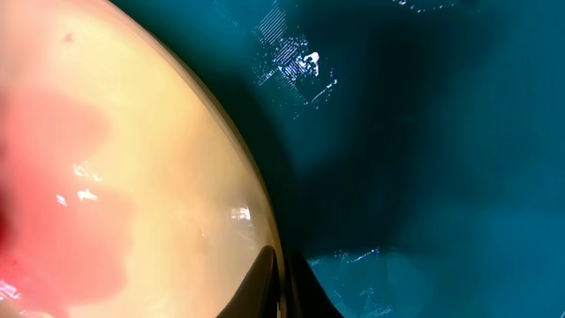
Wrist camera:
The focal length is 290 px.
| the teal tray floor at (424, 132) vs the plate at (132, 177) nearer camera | teal tray floor |
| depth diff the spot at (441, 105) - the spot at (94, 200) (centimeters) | -3.8 |
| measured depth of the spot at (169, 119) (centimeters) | 9.3 |
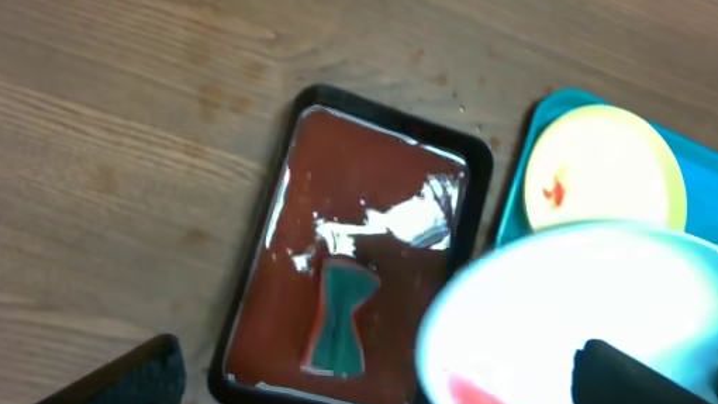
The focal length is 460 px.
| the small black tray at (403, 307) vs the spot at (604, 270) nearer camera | spot at (604, 270) |
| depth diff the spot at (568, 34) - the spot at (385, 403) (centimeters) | 7.0 |
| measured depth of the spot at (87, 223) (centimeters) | 38.5 |
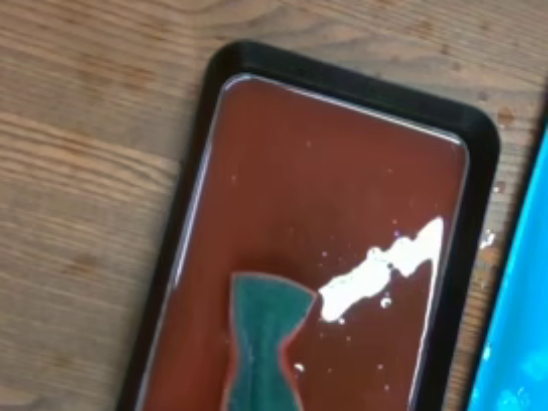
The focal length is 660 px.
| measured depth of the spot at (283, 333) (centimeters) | 41.4 |
